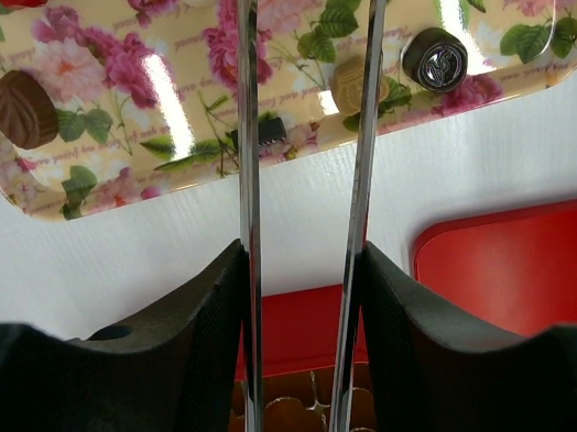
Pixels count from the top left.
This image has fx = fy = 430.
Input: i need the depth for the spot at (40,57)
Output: 20.2 cm
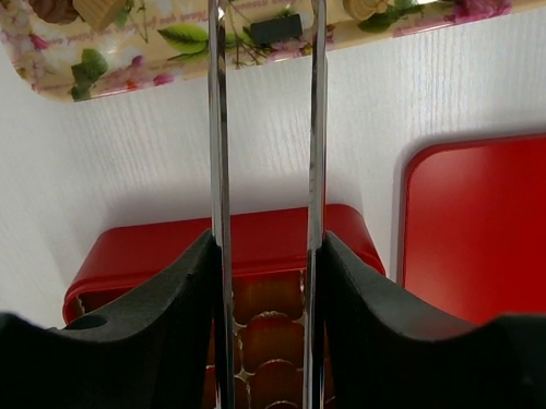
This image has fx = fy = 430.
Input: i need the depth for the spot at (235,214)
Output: 28.0 cm
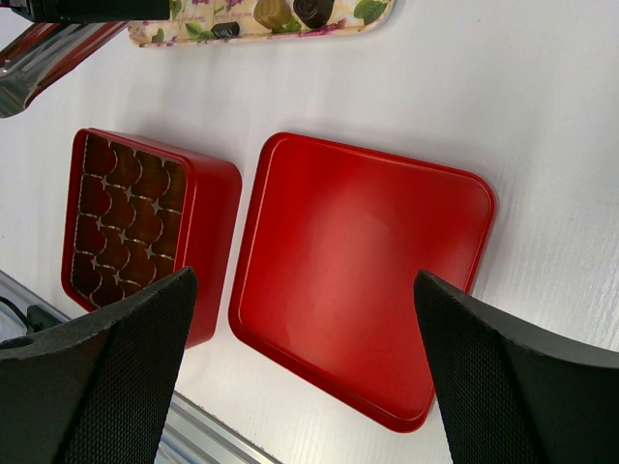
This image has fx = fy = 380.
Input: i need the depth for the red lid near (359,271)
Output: 28.3 cm
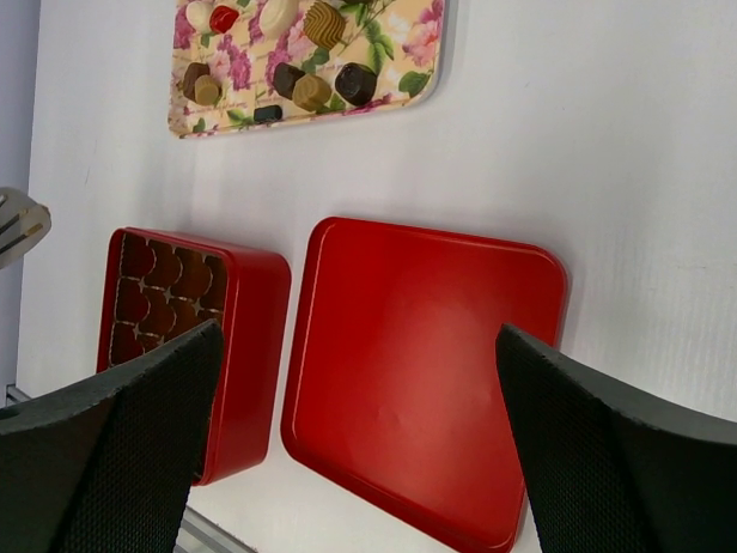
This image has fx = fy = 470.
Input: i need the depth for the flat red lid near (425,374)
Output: 30.3 cm
